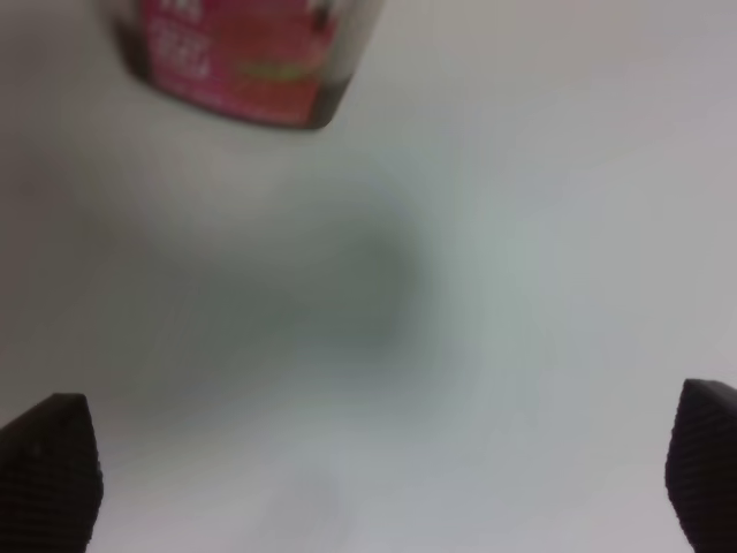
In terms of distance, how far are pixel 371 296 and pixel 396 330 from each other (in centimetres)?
1.1

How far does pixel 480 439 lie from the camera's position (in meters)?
0.179

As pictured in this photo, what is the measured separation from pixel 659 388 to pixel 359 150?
0.105 metres

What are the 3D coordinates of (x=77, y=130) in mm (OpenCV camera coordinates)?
(-73, -38, 176)

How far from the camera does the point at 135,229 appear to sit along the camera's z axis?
0.571ft

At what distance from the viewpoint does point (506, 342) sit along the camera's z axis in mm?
186

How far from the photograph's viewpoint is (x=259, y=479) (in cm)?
16.7

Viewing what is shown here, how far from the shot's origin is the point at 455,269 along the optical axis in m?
0.188

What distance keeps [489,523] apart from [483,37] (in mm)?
135

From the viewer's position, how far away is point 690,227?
20.4cm

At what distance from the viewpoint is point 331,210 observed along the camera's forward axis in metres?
0.185

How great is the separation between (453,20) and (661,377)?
11.7cm

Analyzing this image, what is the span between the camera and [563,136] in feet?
0.665

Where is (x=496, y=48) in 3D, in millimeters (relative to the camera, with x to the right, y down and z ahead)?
(38, -68, 205)

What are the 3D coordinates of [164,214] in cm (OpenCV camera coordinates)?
(-5.1, -1.7, 17.6)

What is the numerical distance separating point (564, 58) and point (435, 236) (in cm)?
7.0

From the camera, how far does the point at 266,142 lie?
0.186 metres

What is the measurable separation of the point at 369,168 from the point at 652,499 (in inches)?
4.53
